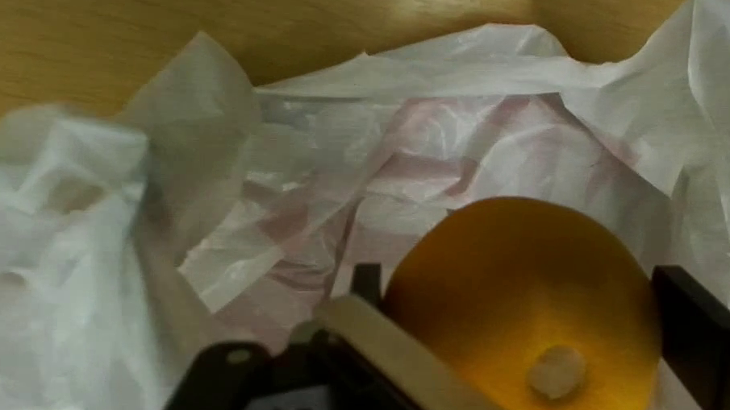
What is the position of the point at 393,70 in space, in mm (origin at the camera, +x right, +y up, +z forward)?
(13, 62, 273)

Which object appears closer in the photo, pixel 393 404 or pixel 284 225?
pixel 393 404

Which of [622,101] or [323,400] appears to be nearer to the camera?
[323,400]

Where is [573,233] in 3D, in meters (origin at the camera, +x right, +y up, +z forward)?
(0.051, -0.007, 0.142)

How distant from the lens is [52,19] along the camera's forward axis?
25.0 cm

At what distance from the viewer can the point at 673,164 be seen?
29.9 cm

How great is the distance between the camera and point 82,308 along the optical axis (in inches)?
6.75

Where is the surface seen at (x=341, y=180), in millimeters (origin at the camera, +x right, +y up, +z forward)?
(-11, 12, 291)

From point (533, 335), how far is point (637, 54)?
0.705 ft

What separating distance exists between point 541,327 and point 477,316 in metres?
0.01

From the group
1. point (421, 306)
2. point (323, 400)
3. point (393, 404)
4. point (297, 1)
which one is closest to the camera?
point (393, 404)

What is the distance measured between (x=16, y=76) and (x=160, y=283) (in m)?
0.14

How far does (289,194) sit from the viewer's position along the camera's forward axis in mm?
286

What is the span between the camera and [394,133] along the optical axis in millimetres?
290

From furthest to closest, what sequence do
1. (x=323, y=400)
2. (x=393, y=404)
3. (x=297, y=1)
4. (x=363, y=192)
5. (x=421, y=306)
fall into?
(x=363, y=192) > (x=297, y=1) > (x=421, y=306) > (x=323, y=400) > (x=393, y=404)

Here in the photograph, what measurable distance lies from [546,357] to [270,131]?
0.18 metres

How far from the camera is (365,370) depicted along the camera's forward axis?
0.343ft

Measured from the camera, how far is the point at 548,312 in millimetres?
130

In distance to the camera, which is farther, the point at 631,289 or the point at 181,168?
the point at 181,168

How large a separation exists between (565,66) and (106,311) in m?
0.22

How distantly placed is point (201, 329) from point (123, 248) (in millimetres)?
33

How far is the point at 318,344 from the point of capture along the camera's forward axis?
0.381ft

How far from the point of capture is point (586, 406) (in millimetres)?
131
